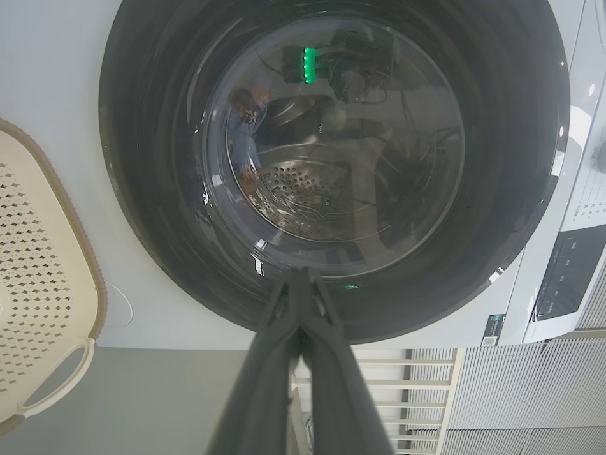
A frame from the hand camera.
What margin of depth does the surface at x=46, y=189 have over the surface at x=356, y=14? Answer in a sentence. -> The surface at x=46, y=189 sits 7.8 cm further back.
Depth reading at the surface at x=93, y=18? Tell me briefly. -> Looks like 34.2 cm.
Depth estimate for the surface at x=474, y=278, please. Tell me briefly. -> 38.8 cm from the camera.
How far off is the surface at x=27, y=319 from whoever took this picture? Answer in a sentence. -> The depth is 39.1 cm.
How far off is the surface at x=524, y=196 from whoever took this picture? Answer in a sentence. -> It's about 34.7 cm away.
Find the depth of the surface at x=276, y=95. Answer in a sentence. -> I'd say 38.3 cm.
